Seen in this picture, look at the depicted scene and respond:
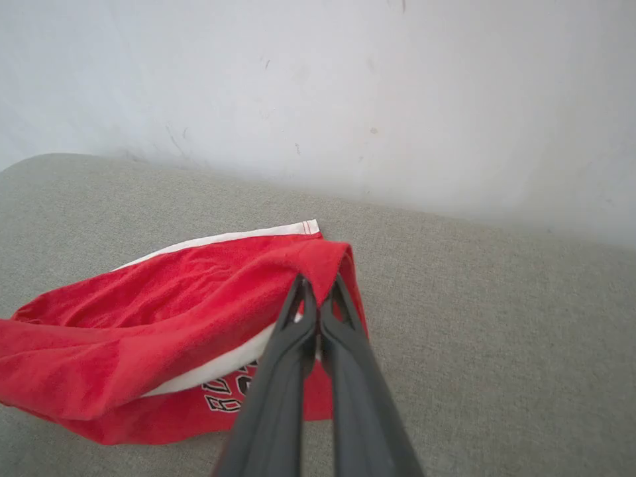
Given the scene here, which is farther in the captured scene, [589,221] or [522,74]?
[589,221]

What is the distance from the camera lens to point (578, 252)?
351 mm

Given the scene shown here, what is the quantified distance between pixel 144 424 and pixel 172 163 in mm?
574

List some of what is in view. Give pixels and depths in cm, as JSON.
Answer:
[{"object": "wall", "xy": [361, 99], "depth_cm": 43.6}]

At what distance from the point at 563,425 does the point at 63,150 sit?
1047 millimetres

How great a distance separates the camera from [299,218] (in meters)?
0.404

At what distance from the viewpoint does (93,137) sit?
0.710m

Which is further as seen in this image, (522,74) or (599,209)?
(599,209)

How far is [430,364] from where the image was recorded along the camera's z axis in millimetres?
264

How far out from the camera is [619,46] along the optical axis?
0.982ft

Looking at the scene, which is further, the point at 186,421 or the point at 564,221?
the point at 564,221

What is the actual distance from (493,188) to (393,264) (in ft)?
0.748

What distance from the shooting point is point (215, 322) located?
0.432 feet

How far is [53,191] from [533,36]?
639 mm

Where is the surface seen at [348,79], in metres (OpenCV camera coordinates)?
(0.040, -0.206, 0.423)

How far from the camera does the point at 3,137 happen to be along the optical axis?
0.853 meters

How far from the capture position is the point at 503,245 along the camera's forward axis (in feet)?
1.181

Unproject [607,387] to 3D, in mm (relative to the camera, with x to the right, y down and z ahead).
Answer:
(227, 117, 246)
